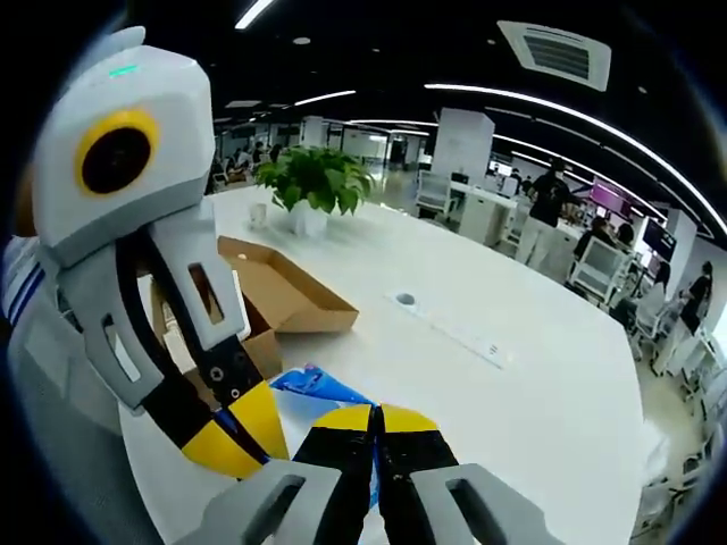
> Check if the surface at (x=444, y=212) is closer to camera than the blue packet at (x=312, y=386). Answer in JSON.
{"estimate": false}
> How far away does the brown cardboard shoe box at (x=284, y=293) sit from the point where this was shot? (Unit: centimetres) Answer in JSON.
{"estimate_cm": 42.5}
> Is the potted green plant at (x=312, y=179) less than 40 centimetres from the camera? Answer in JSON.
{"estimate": false}
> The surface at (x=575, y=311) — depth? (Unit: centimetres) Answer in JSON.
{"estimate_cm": 58.1}
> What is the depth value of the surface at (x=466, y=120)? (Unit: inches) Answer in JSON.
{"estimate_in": 159.1}
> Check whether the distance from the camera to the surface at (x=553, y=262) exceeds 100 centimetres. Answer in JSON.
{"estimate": true}
